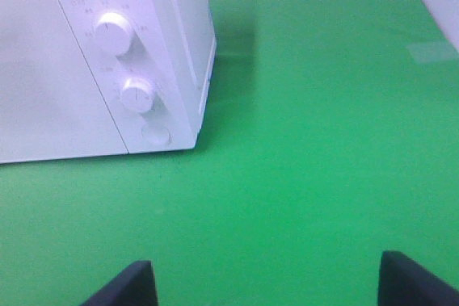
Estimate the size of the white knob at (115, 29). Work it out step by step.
Real size ≈ 3.9 cm
Edges: (105, 51), (122, 16)
Size in the image = √((122 − 105)² + (51 − 16)²) = 39 px
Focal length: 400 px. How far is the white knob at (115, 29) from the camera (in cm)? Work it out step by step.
Depth = focal length × real size / size in the image = 400 × 3.9 / 39 = 40.0 cm
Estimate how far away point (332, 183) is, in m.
0.490
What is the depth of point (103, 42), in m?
0.416
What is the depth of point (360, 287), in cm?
39.1
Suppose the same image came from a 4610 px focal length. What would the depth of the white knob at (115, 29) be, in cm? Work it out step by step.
Depth = focal length × real size / size in the image = 4610 × 3.9 / 39 = 461.0 cm
